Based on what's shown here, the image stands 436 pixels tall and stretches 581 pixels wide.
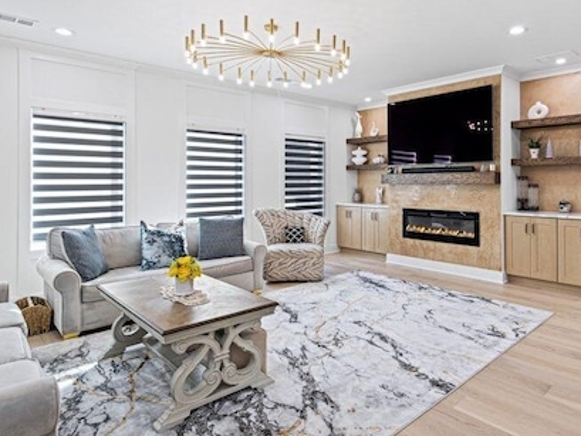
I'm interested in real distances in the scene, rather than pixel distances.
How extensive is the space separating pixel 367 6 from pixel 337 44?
0.92m

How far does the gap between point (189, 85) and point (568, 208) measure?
5334 millimetres

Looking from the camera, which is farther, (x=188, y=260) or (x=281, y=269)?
(x=281, y=269)

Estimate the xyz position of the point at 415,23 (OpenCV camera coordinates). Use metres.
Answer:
(1.18, -1.83, 3.44)

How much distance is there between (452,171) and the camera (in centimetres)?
533

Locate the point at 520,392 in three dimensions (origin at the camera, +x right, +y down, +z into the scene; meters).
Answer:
(1.48, 1.12, 2.38)

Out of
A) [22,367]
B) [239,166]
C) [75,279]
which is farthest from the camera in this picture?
[239,166]

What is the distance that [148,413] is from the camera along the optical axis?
98.8 inches

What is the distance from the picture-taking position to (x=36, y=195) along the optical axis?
483cm

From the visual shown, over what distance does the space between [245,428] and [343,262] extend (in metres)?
4.53

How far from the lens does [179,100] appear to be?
5.58 metres

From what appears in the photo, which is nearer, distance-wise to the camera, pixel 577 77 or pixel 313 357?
pixel 313 357

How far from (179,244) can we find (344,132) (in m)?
4.14

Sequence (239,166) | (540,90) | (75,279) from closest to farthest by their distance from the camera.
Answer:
(75,279), (540,90), (239,166)

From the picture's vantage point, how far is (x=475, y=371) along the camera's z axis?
2.67m

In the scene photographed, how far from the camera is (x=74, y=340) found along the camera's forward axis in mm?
3757

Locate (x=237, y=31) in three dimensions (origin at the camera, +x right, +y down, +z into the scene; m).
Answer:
(-0.48, -1.83, 3.88)

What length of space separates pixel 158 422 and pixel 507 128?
489 cm

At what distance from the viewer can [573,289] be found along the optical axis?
432cm

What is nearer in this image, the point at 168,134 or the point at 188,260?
the point at 188,260

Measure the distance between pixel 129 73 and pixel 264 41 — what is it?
6.65ft

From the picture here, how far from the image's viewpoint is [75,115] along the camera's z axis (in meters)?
4.95

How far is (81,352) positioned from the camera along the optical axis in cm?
346
